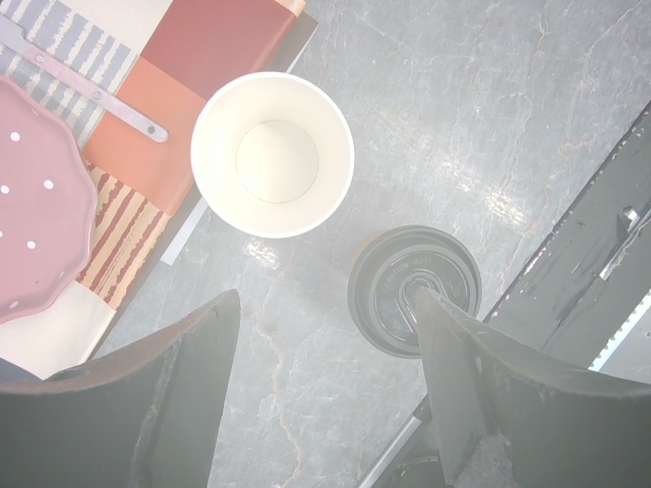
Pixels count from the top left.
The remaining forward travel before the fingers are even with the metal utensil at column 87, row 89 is 0.203 meters.
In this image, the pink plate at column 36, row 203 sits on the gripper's left.
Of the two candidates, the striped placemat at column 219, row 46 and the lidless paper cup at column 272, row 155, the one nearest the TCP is the lidless paper cup.
